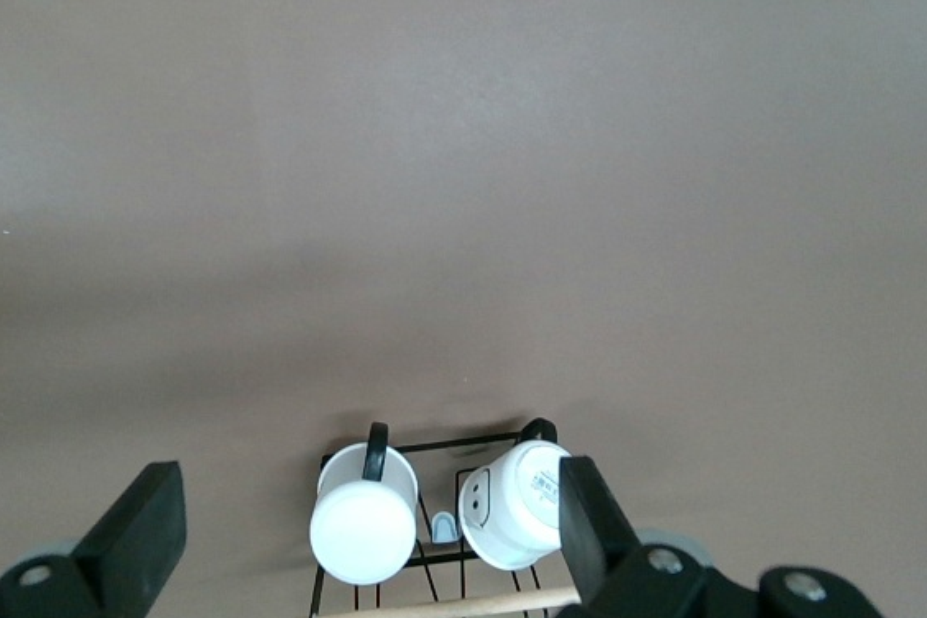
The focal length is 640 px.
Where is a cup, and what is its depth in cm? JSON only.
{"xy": [362, 530], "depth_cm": 50.9}
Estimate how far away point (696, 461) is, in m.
0.680
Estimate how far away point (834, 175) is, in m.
0.647
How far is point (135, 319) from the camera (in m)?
0.637
